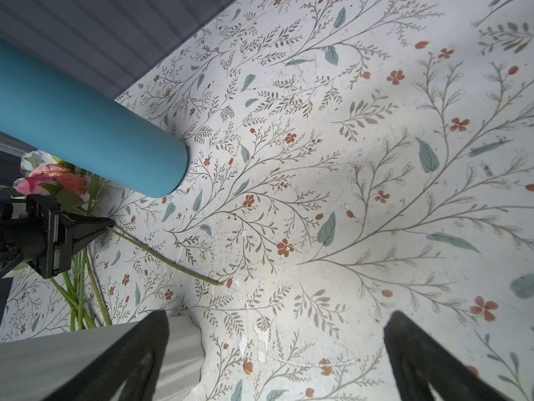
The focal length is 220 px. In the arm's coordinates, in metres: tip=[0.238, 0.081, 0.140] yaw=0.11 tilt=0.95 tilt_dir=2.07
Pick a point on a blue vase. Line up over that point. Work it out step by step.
Blue vase: at (25, 98)
Spot straight below the gripper: (342, 306)
Error right in the image ≈ -0.228 m
Error up in the image ≈ 0.167 m
Image right, in the arm's axes = (cos(yaw), sin(yaw)) = (cos(0.11), sin(0.11)) = (0.994, 0.110)
Image up, in the arm's axes = (-sin(yaw), cos(yaw)) = (-0.110, 0.994)
Move = error right × image right + error up × image up = -0.228 × (0.994, 0.110) + 0.167 × (-0.110, 0.994) = (-0.245, 0.141) m
New position = tip + move = (0.238, 0.081) + (-0.245, 0.141) = (-0.007, 0.222) m
Length of the move = √((-0.245)² + 0.141²) = 0.283 m
Lined up already (within 0.02 m)? 0.283 ≥ 0.02, so no
